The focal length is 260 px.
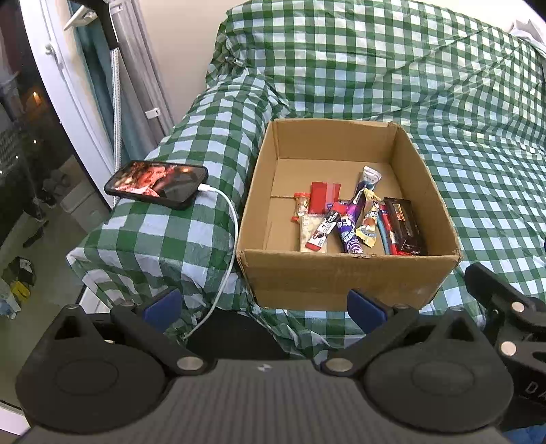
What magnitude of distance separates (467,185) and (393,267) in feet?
1.450

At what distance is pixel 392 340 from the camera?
6.7 cm

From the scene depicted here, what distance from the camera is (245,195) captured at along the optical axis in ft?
1.351

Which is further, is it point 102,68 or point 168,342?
point 102,68

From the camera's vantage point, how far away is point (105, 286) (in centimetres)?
33.4

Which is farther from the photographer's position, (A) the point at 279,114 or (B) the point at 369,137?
(A) the point at 279,114

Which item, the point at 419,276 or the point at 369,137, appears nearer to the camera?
the point at 419,276

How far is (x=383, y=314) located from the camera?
0.093 meters

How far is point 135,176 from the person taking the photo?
333mm

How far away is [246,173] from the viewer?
1.397 ft

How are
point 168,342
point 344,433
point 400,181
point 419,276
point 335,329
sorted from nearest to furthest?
point 344,433, point 168,342, point 419,276, point 335,329, point 400,181

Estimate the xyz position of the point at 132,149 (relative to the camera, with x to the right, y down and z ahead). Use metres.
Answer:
(-0.465, -0.275, 0.770)

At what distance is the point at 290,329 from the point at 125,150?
2.620 ft

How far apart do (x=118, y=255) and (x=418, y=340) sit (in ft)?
0.986

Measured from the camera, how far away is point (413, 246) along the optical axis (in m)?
0.338

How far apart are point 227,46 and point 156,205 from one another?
629mm

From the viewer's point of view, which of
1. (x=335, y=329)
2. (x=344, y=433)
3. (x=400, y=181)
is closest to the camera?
(x=344, y=433)

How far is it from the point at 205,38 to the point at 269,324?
970mm

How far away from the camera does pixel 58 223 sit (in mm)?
1496

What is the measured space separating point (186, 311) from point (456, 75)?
940 mm

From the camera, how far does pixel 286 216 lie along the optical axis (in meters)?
0.446

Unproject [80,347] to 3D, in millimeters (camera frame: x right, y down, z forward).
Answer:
(-54, 35, 53)

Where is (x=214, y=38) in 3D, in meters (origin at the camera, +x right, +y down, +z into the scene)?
(-0.193, -0.710, 0.740)
